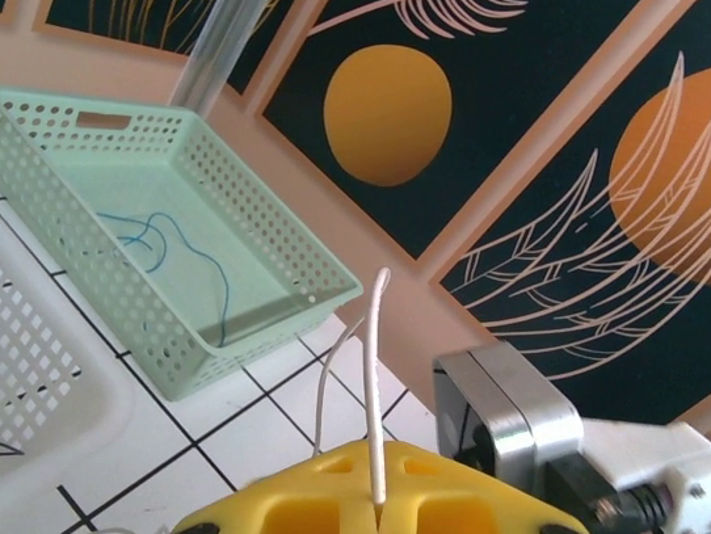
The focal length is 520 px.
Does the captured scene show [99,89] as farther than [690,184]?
Yes

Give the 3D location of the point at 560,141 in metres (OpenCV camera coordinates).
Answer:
(0.233, -0.143, 0.582)

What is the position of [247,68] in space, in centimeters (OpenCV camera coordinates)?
(-15.4, -28.3, 75.0)

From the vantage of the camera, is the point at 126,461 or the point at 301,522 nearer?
the point at 301,522

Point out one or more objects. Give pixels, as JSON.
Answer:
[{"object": "thin pale whitish wire", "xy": [371, 392]}]

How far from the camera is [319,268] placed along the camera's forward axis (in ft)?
2.084

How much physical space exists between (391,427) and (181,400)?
246 mm

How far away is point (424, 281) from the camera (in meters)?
0.690

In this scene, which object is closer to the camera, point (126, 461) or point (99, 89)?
point (126, 461)

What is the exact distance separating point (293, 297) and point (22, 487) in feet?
1.384

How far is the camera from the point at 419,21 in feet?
2.064

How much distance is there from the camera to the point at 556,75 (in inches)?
22.48

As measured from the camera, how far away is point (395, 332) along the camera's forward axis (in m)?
0.722

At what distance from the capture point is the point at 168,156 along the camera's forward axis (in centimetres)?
70.0

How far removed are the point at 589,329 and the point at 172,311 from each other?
0.468 metres

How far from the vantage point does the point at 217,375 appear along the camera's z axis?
466mm

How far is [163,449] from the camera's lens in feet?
1.333

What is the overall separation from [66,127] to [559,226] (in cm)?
55.5
